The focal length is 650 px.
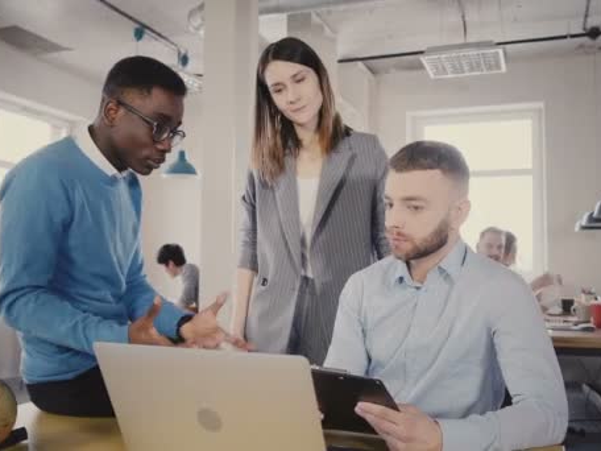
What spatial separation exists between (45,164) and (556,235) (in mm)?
6404

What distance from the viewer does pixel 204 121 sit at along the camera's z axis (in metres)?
4.48

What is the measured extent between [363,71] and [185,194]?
2669 mm

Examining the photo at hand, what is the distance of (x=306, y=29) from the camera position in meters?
5.70

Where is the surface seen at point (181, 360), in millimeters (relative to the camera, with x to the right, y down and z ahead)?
(-158, 179, 856)

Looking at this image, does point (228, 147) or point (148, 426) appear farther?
point (228, 147)

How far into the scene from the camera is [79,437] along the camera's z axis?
1.15 metres

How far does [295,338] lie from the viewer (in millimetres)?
1792

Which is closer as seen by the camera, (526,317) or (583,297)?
(526,317)

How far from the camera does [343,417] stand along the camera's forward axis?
3.60ft

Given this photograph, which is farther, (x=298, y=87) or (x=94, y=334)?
(x=298, y=87)

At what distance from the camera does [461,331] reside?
1.33 m

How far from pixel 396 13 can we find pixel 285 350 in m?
4.62

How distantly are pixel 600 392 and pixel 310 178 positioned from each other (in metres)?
3.17

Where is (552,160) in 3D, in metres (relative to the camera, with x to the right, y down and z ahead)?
(2.66, -0.69, 6.95)

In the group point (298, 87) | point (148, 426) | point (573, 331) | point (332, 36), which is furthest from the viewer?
point (332, 36)

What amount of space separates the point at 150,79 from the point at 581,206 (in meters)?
6.24

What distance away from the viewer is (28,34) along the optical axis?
599 cm

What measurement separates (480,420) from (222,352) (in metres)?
0.48

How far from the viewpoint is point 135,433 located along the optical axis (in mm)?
954

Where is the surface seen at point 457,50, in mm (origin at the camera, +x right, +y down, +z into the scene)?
(1236, -1372, 5156)

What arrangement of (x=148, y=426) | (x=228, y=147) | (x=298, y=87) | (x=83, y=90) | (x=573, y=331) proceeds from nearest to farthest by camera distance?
(x=148, y=426)
(x=298, y=87)
(x=573, y=331)
(x=228, y=147)
(x=83, y=90)

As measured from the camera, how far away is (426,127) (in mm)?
7732
